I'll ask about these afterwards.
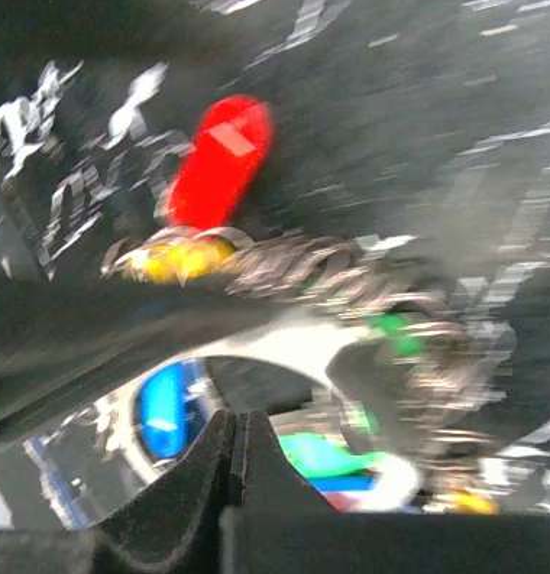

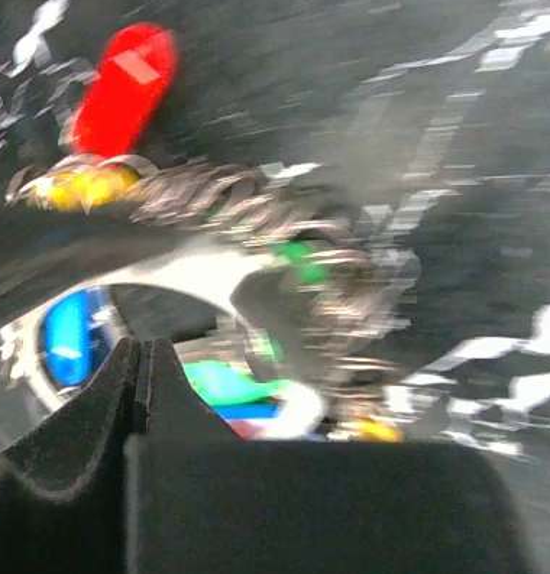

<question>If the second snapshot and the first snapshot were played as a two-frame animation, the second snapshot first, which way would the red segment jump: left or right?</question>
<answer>Right.</answer>
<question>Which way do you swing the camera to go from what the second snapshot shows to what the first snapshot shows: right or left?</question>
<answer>Left.</answer>
